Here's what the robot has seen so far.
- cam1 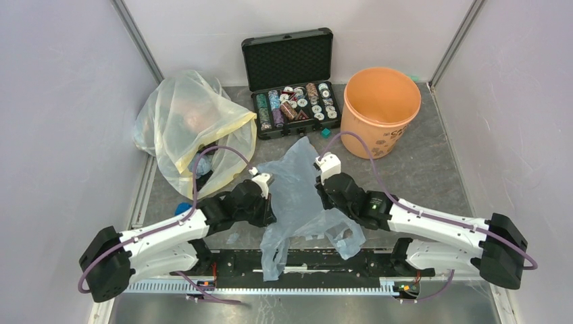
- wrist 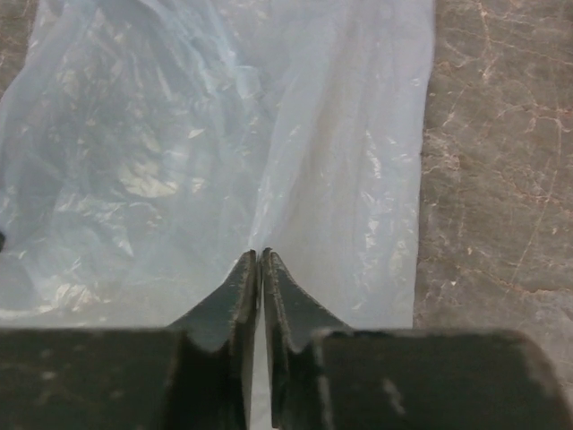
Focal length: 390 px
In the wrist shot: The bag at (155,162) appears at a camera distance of 10.2 inches.
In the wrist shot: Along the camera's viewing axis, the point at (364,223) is 10.0 inches out.
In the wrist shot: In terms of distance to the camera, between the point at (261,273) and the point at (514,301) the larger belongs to the point at (514,301).
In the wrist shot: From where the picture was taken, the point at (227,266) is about 9.9 inches away.
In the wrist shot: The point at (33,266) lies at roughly 9.6 inches from the camera.
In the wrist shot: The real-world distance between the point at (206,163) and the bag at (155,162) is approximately 1.4 inches.
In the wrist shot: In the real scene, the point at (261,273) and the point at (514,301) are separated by 8.3 inches, point to point.
